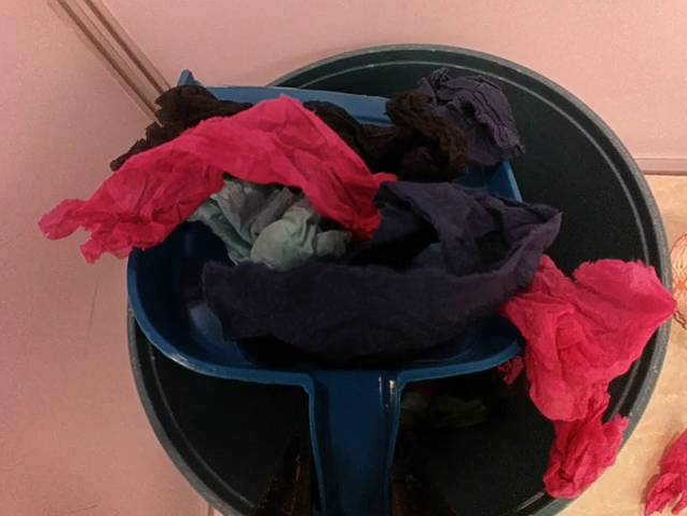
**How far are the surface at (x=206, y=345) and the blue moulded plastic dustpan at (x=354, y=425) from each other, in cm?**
4.6 centimetres.

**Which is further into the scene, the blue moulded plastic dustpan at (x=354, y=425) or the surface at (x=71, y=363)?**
The surface at (x=71, y=363).

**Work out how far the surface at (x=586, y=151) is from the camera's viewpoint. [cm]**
15.2 centimetres.

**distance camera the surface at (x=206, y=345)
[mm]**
97 millimetres.

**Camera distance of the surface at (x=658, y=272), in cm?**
11.1 centimetres.

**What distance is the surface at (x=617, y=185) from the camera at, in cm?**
13.6 centimetres.

